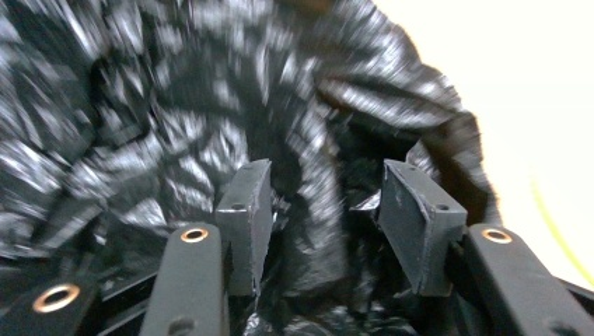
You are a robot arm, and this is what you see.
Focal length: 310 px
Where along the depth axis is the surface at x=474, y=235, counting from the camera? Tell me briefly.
The distance from the camera to the surface at x=474, y=235 is 67 millimetres.
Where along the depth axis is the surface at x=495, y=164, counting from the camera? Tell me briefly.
The distance from the camera to the surface at x=495, y=164 is 185 millimetres.
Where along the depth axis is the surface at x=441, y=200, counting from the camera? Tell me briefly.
The distance from the camera to the surface at x=441, y=200 is 77 millimetres.
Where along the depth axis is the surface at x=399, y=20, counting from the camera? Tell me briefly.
The distance from the camera to the surface at x=399, y=20 is 242 millimetres.
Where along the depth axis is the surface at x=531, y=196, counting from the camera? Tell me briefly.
The distance from the camera to the surface at x=531, y=196 is 177 millimetres.
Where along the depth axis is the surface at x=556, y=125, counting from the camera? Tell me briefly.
The distance from the camera to the surface at x=556, y=125 is 204 millimetres.
